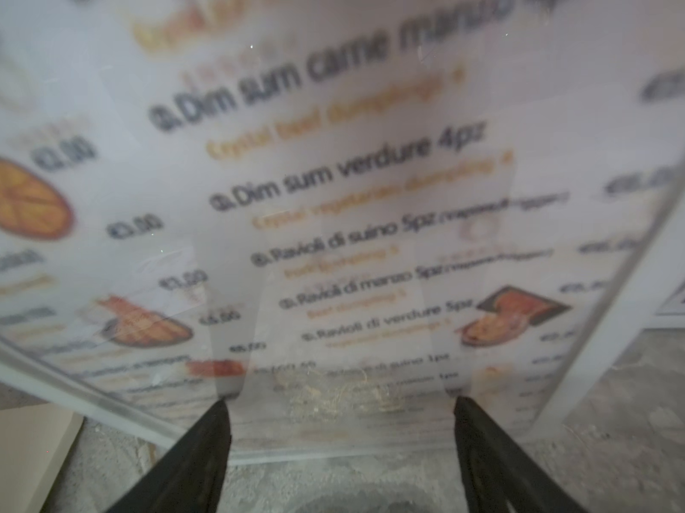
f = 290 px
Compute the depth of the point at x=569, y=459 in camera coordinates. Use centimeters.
12.8
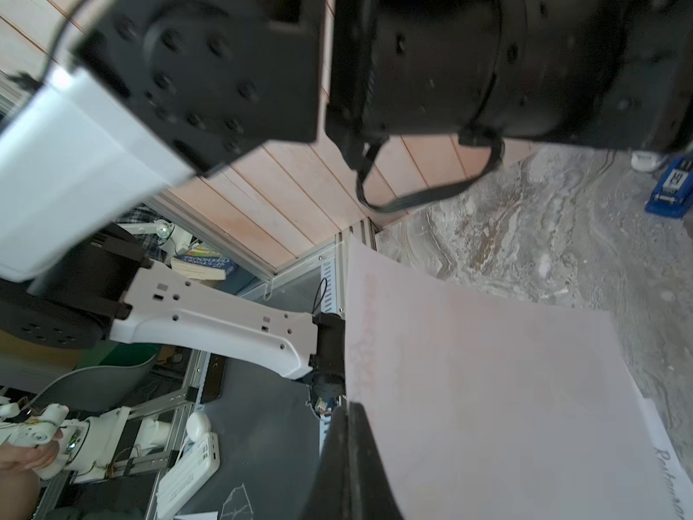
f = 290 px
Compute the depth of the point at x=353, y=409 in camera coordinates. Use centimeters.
8.9
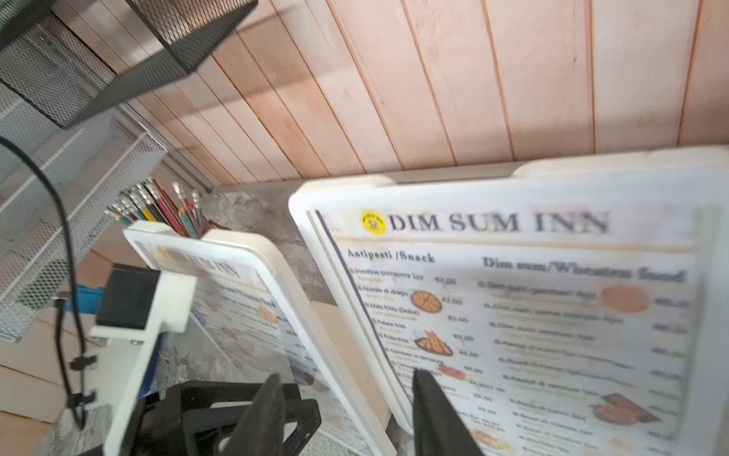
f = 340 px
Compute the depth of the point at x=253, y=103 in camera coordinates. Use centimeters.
49.6
